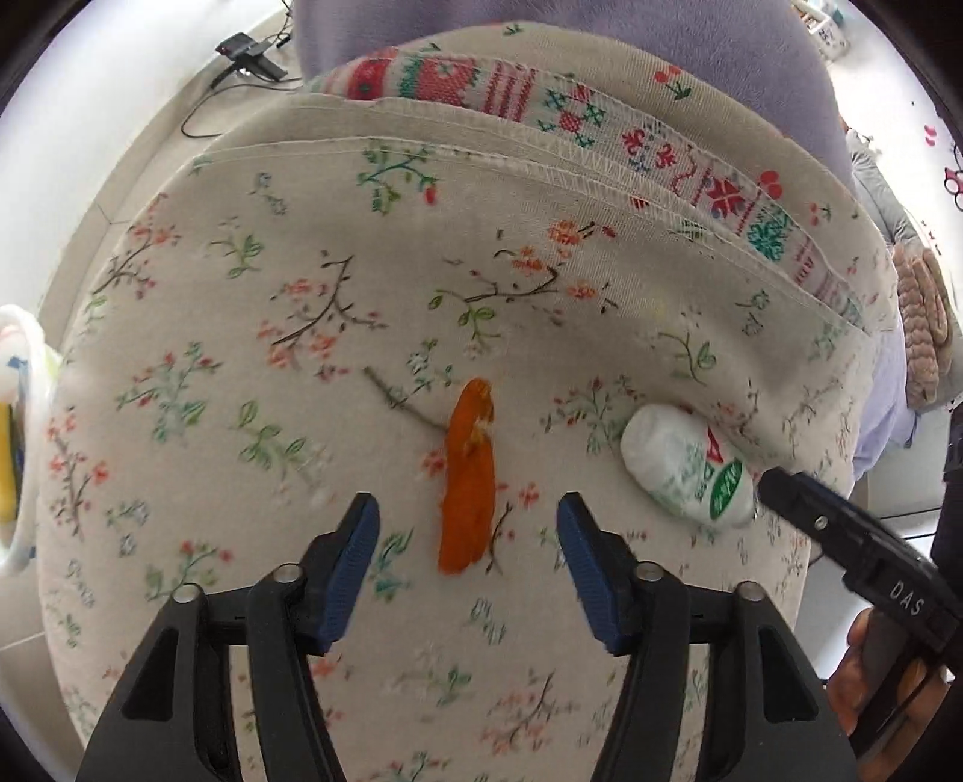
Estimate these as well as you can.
(1) Please work out how wide the orange peel is.
Solution: 2.1 cm
(2) How much does the orange peel measure along its longest side?
Solution: 8.3 cm
(3) Tell me how far into the scene the orange peel sits, measured from the camera.
Solution: 15.1 cm
